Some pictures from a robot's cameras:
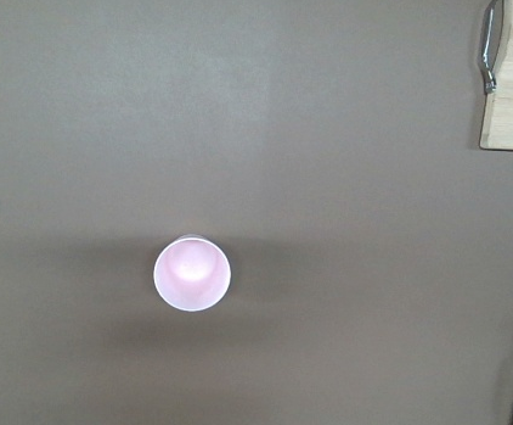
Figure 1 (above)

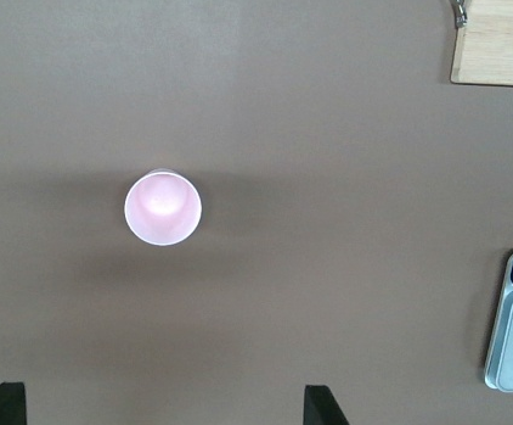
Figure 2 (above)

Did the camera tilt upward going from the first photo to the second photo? No.
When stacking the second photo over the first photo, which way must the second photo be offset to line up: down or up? Down.
